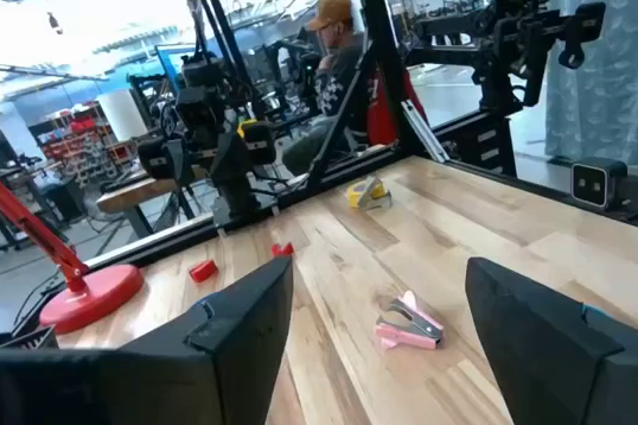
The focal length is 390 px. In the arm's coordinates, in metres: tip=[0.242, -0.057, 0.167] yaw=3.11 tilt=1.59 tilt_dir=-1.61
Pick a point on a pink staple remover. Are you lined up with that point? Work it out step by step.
Pink staple remover: at (420, 335)
Going straight down, the gripper lands: below the image
Offset right in the image: about 0.000 m
Offset up in the image: about 0.175 m
Image right, in the arm's axes = (cos(yaw), sin(yaw)) = (cos(3.11), sin(3.11)) = (-1.000, 0.032)
Image up, in the arm's axes = (-sin(yaw), cos(yaw)) = (-0.032, -1.000)
Move = offset right * image right + offset up * image up = 0.000 * (-1.000, 0.032) + 0.175 * (-0.032, -1.000) = (-0.006, -0.175) m
New position = tip + move = (0.242, -0.057) + (-0.006, -0.175) = (0.236, -0.232) m
Distance to move = sqrt((-0.006)^2 + (-0.175)^2) = 0.175 m
Lined up (within 0.02 m)? 0.175 >= 0.02, so no
